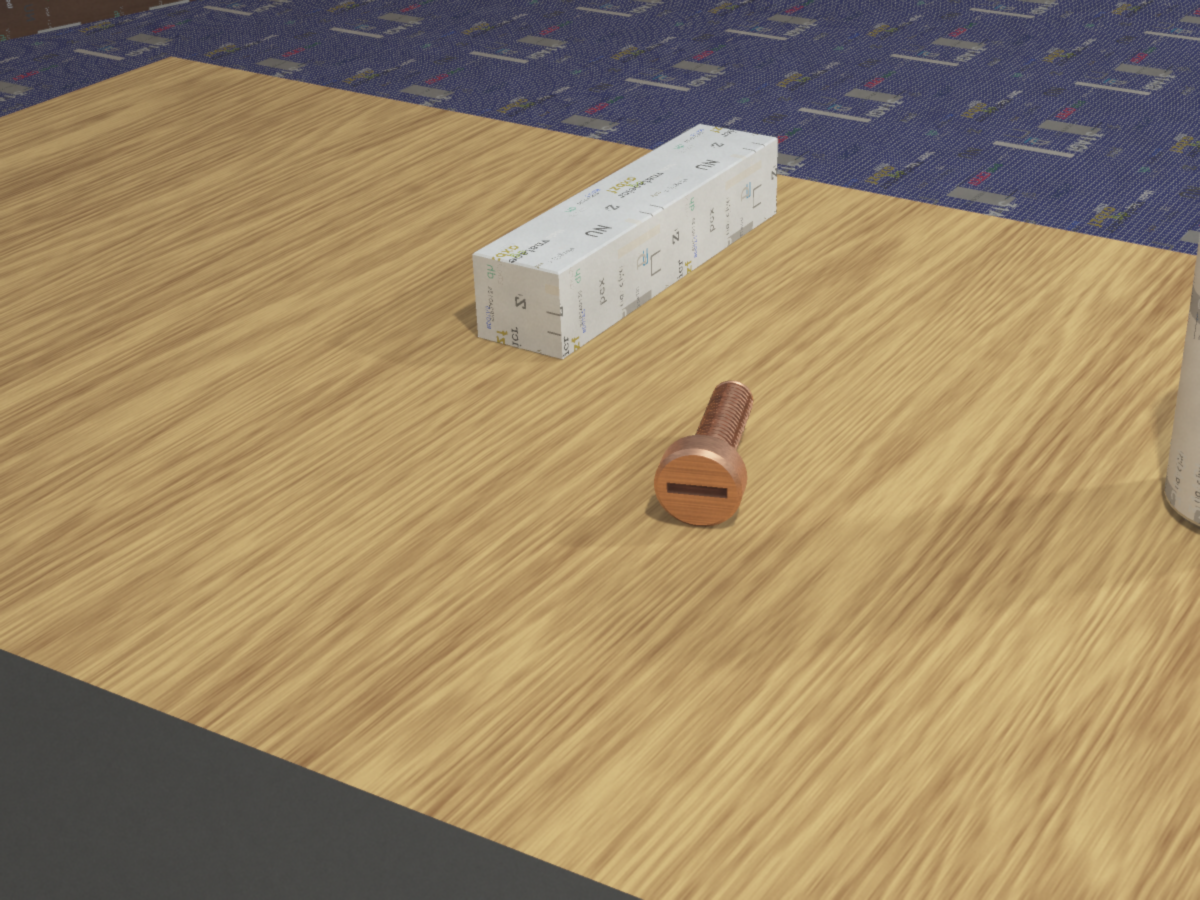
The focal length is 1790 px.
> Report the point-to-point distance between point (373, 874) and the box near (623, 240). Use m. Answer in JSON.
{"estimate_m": 0.36}
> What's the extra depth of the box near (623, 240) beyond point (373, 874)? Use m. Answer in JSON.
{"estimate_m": 0.30}
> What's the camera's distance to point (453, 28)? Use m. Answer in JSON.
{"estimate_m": 3.63}
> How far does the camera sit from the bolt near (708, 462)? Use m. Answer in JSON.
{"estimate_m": 0.60}
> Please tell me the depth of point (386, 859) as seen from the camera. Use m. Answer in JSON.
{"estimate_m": 0.45}
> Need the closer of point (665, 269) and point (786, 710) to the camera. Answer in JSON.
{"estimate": "point (786, 710)"}
